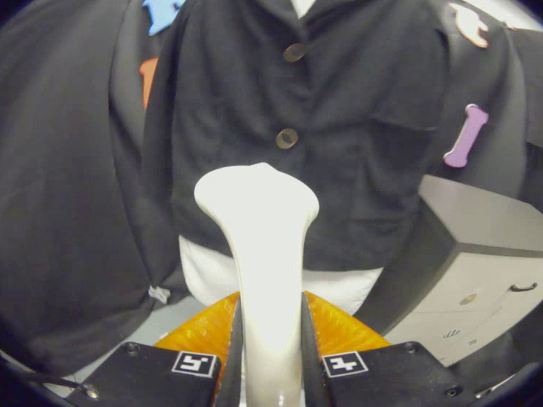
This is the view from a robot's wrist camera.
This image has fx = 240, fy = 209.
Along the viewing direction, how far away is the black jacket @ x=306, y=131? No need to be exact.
Roughly 0.25 metres.
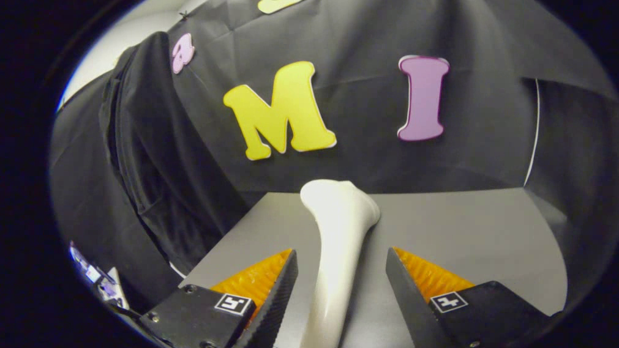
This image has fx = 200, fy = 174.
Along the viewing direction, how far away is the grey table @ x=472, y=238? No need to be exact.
Roughly 0.18 metres.
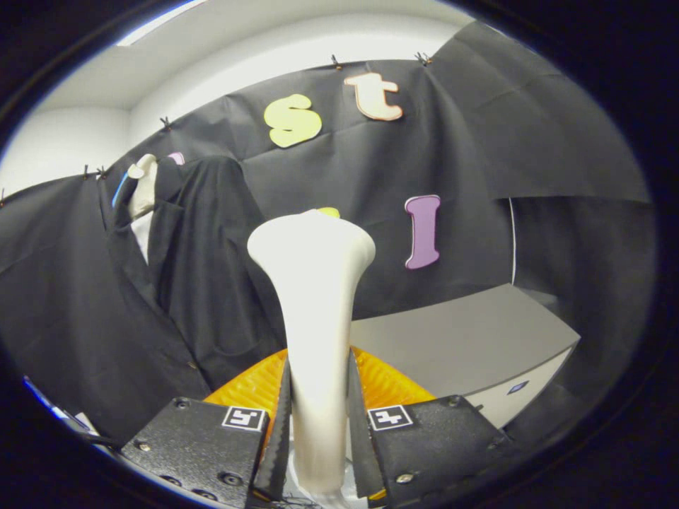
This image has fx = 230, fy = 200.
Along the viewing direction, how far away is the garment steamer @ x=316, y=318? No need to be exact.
Roughly 0.12 metres.
